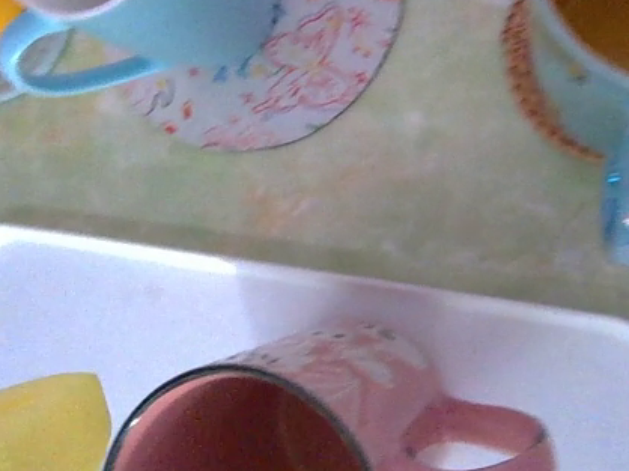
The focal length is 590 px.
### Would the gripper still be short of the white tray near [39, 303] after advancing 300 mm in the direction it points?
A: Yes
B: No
B: No

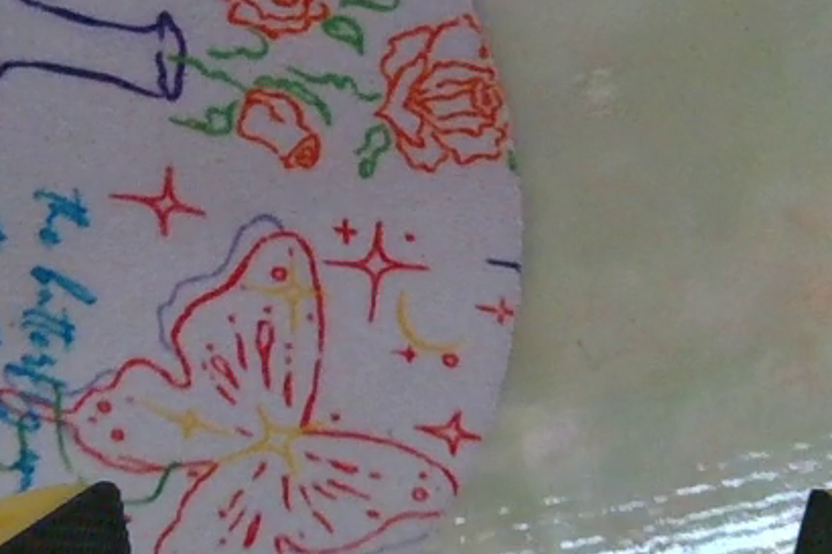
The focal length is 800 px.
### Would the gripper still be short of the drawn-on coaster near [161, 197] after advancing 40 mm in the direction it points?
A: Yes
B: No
B: No

